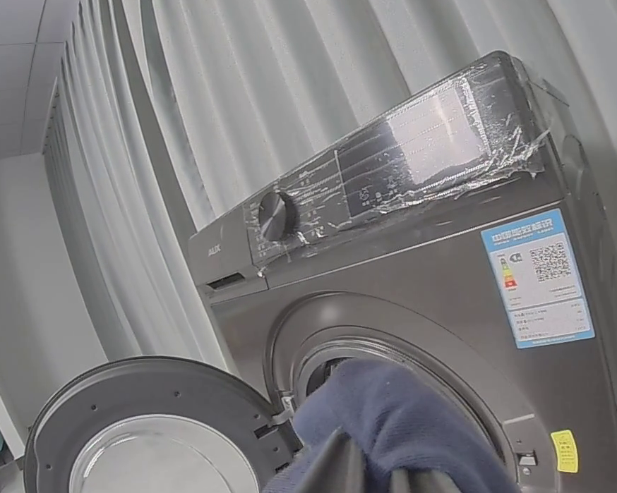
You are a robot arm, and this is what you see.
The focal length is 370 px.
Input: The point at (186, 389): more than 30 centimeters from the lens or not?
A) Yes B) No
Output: A) Yes
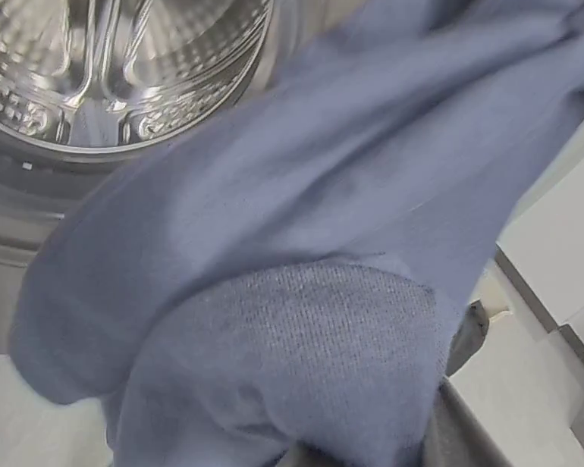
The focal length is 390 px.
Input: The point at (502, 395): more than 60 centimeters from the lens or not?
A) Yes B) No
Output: A) Yes
